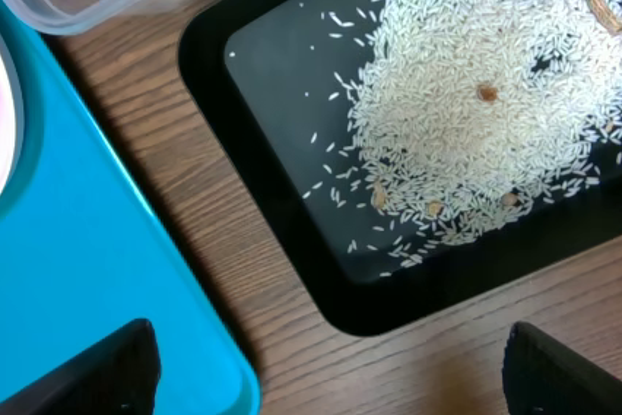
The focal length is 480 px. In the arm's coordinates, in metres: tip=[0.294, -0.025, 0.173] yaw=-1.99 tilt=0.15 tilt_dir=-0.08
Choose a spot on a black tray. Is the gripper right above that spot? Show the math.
Black tray: at (237, 51)
Spot straight below the gripper: (346, 144)
Offset right in the image ≈ -0.060 m
Offset up in the image ≈ 0.050 m
Image right, in the arm's axes = (cos(yaw), sin(yaw)) = (cos(-1.99), sin(-1.99)) = (-0.407, -0.913)
Image up, in the arm's axes = (-sin(yaw), cos(yaw)) = (0.913, -0.407)
Move = offset right × image right + offset up × image up = -0.060 × (-0.407, -0.913) + 0.050 × (0.913, -0.407) = (0.070, 0.034) m
Target = tip + move = (0.294, -0.025) + (0.070, 0.034) = (0.364, 0.009) m
Distance to move = √(0.070² + 0.034²) = 0.078 m
Lined up (within 0.02 m)? 0.078 ≥ 0.02, so no
